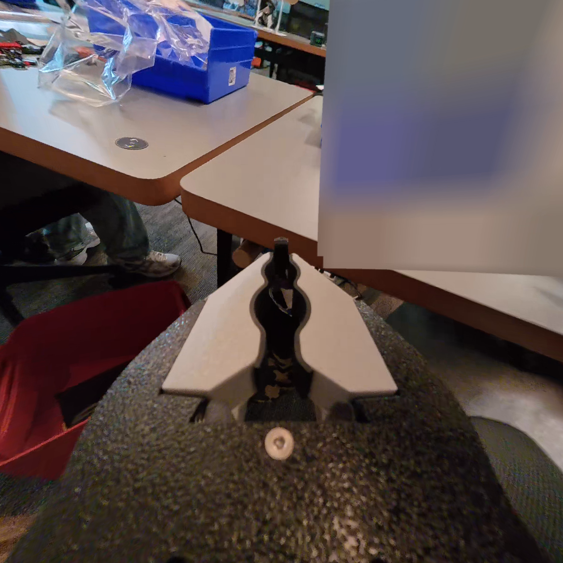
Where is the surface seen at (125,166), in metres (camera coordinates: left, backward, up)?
(0.167, -0.252, 0.122)

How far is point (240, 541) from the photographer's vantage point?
0.125 ft

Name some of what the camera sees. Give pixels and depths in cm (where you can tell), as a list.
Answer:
- red bin [76, 350]: 70.6 cm
- clear plastic bag [100, 61]

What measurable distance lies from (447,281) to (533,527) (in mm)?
177

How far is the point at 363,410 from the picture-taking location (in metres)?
0.060

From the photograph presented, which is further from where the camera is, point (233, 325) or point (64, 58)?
point (64, 58)

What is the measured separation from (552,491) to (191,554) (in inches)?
10.26

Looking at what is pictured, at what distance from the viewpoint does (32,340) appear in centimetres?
59.5

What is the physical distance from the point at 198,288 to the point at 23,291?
0.622 meters

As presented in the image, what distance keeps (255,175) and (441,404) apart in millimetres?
299

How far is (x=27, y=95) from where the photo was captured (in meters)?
0.318

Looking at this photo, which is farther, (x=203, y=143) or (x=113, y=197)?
(x=113, y=197)

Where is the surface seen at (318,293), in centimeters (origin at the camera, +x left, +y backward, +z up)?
(-1.6, -10.1, -0.5)

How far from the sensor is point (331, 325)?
85 mm

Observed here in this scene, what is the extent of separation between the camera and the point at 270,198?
0.269 meters

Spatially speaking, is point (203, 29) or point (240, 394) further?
point (203, 29)

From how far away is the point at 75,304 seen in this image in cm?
63.4

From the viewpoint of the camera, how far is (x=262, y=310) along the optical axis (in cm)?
10.3
